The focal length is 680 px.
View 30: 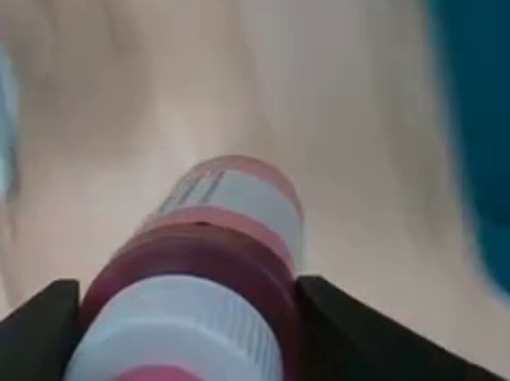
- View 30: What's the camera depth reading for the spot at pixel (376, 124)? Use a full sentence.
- The depth at the spot at pixel (376, 124) is 270 mm.
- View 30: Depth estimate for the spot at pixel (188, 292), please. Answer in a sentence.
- The distance from the camera to the spot at pixel (188, 292) comes out to 85 mm.
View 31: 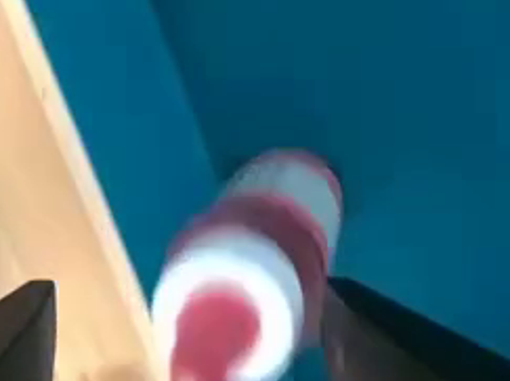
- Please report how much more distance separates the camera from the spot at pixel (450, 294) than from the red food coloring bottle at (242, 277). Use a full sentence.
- From the viewpoint, the spot at pixel (450, 294) is farther than the red food coloring bottle at (242, 277) by approximately 96 mm.
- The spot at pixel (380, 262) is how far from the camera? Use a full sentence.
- The range from the camera to the spot at pixel (380, 262) is 220 mm.
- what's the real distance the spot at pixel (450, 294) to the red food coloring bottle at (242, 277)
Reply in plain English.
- Straight-line distance, the spot at pixel (450, 294) to the red food coloring bottle at (242, 277): 114 mm.
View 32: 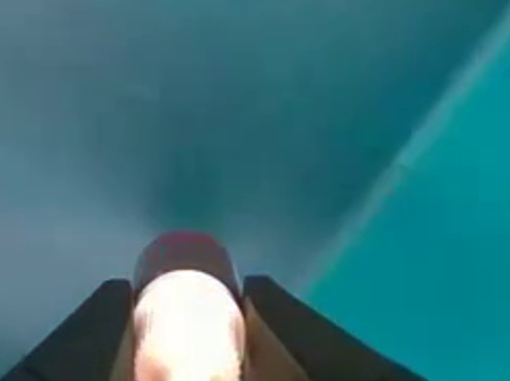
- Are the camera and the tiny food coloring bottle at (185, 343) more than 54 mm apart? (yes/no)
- yes
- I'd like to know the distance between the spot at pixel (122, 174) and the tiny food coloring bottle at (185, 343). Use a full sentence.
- The Euclidean distance from the spot at pixel (122, 174) to the tiny food coloring bottle at (185, 343) measures 58 mm.
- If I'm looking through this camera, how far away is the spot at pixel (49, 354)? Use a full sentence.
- Relative to the camera, the spot at pixel (49, 354) sits at a depth of 75 mm.
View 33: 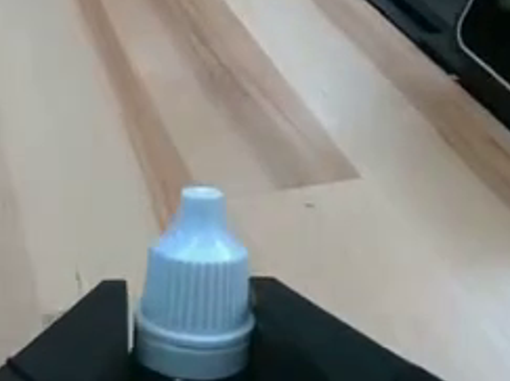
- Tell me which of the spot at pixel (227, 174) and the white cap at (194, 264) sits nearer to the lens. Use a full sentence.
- Out of the spot at pixel (227, 174) and the white cap at (194, 264), closest to the camera is the white cap at (194, 264).
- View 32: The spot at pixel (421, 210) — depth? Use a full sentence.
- In camera coordinates, the spot at pixel (421, 210) has a depth of 149 mm.
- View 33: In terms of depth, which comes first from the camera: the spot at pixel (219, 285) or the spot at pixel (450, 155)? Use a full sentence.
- Between the spot at pixel (219, 285) and the spot at pixel (450, 155), the lens is nearest to the spot at pixel (219, 285).
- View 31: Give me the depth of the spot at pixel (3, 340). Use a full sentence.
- The distance from the camera to the spot at pixel (3, 340) is 78 mm.
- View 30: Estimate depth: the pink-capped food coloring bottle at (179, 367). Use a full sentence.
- The pink-capped food coloring bottle at (179, 367) has a depth from the camera of 80 mm.
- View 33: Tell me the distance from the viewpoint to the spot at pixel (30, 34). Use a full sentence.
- The photo places the spot at pixel (30, 34) at a depth of 210 mm.
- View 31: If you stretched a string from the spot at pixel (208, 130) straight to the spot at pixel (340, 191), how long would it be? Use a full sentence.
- The actual distance between the spot at pixel (208, 130) and the spot at pixel (340, 191) is close to 44 mm.
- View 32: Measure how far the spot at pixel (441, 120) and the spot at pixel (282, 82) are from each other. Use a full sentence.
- The vector from the spot at pixel (441, 120) to the spot at pixel (282, 82) has a length of 32 mm.
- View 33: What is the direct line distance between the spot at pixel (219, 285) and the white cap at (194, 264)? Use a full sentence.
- From the spot at pixel (219, 285) to the white cap at (194, 264) it is 5 mm.
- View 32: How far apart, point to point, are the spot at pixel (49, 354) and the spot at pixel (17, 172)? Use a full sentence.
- The estimated distance from the spot at pixel (17, 172) to the spot at pixel (49, 354) is 71 mm.
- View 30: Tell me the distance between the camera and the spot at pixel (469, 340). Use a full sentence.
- The distance from the camera to the spot at pixel (469, 340) is 275 mm.
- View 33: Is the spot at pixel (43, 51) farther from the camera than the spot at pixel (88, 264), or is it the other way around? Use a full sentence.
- Of the pair the spot at pixel (43, 51) and the spot at pixel (88, 264), the one farther out is the spot at pixel (43, 51).
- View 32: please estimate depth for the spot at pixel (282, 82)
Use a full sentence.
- As far as I can tell, the spot at pixel (282, 82) is 137 mm from the camera.
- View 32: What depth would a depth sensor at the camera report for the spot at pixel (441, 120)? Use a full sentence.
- Looking through the camera, the spot at pixel (441, 120) is about 143 mm away.
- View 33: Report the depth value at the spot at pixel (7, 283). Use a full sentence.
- Seen from the camera, the spot at pixel (7, 283) lies at a depth of 134 mm.
